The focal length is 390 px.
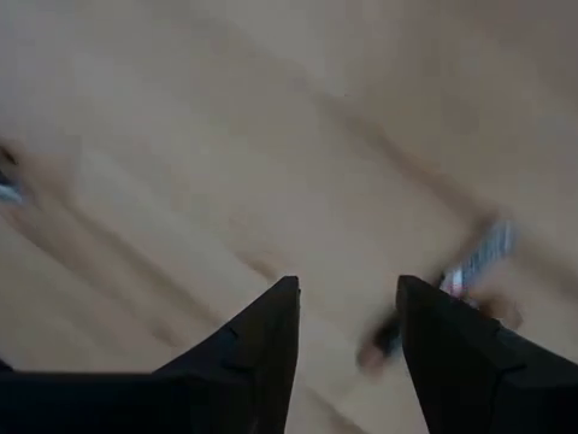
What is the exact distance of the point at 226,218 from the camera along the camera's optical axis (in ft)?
0.631

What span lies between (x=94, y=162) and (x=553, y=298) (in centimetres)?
22.4

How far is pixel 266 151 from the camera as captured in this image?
0.556 ft

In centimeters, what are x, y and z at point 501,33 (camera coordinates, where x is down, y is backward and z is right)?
(-5.9, -12.1, 6.8)

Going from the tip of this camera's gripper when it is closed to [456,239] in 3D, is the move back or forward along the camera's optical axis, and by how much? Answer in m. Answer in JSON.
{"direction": "forward", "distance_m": 0.044}

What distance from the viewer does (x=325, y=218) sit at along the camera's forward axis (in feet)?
0.563

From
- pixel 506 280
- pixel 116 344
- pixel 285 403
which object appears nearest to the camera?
pixel 285 403

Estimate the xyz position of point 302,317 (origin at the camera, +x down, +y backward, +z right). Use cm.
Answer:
(5.1, -20.0, 0.7)

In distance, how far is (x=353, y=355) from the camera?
7.76 inches

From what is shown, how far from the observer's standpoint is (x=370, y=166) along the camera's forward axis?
155 mm

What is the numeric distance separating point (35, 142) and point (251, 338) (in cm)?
21.2

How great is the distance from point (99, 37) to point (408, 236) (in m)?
0.162

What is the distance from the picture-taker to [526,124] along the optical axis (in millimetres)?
128

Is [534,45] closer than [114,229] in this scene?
Yes

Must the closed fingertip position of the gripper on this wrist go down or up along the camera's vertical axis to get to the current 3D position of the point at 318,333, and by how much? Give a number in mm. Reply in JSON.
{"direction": "down", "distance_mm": 40}

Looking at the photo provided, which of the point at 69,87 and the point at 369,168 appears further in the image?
the point at 69,87

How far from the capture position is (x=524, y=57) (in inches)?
4.76

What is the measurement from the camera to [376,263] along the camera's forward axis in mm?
171

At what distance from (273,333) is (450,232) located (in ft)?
0.352

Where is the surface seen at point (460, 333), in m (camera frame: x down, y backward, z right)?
(0.021, -0.068, 0.031)

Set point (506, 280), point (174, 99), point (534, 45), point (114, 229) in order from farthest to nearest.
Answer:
point (114, 229) → point (174, 99) → point (506, 280) → point (534, 45)

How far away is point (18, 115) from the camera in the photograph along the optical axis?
218mm

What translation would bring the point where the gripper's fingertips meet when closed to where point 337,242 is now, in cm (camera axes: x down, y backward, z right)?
(-0.8, -6.6, 0.6)

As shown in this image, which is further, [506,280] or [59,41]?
[59,41]

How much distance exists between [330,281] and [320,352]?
1.80 inches

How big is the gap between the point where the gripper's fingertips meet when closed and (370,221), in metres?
0.061

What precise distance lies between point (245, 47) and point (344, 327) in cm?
13.4
